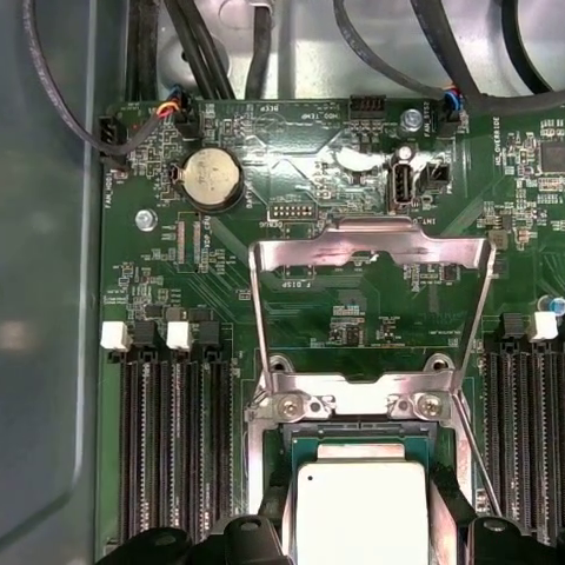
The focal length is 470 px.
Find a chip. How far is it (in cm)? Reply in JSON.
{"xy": [554, 152], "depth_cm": 16.6}
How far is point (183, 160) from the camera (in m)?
0.161
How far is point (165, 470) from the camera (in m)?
0.156
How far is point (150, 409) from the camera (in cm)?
15.7
